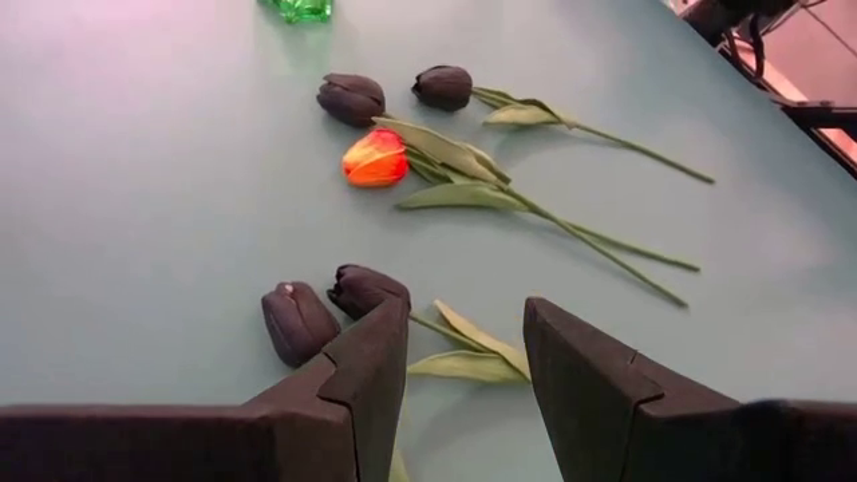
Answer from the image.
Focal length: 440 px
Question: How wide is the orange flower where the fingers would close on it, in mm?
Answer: My estimate is 41 millimetres.

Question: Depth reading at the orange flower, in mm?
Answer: It's 284 millimetres away.

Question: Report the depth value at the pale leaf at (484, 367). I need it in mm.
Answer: Looks like 254 millimetres.

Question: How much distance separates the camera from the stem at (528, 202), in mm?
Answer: Somewhere near 331 millimetres.

